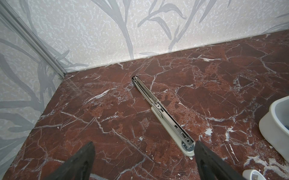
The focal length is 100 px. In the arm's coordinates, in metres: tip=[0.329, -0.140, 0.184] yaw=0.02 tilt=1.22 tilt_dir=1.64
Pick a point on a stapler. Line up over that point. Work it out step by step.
Stapler: at (162, 115)
Where the gripper would land: (153, 172)
Offset right in the picture: about 0.034 m
Offset up in the picture: about 0.111 m
Picture right, in the arm's axes = (cos(yaw), sin(yaw)) = (cos(0.02), sin(0.02)) = (1.000, 0.020)
Picture up, in the arm's axes = (-sin(yaw), cos(yaw)) = (-0.020, 1.000)
Move = offset right * picture right + offset up * picture up = 0.034 * (1.000, 0.020) + 0.111 * (-0.020, 1.000) = (0.032, 0.112) m
New position = tip + move = (0.329, -0.140) + (0.032, 0.112) = (0.361, -0.028) m
Distance to move = sqrt(0.032^2 + 0.112^2) = 0.116 m
Lined up already (within 0.02 m)? 0.116 >= 0.02, so no
